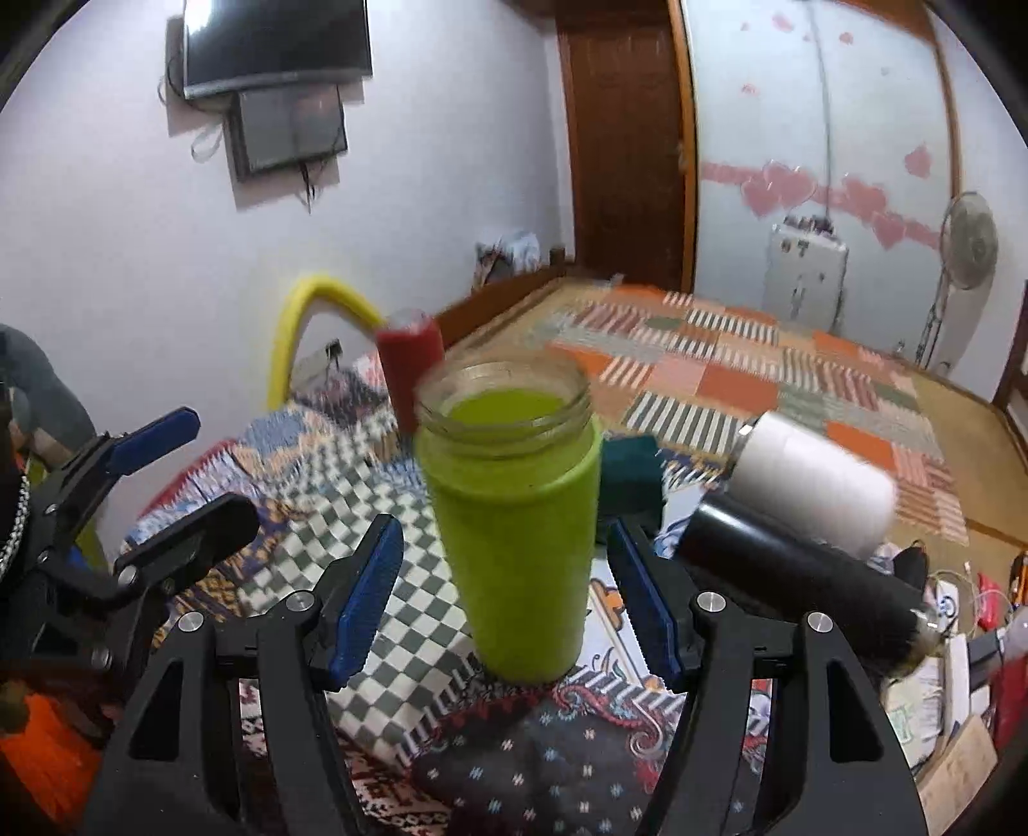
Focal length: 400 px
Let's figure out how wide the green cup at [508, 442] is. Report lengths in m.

0.052 m

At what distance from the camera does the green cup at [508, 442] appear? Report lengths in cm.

10.3 cm

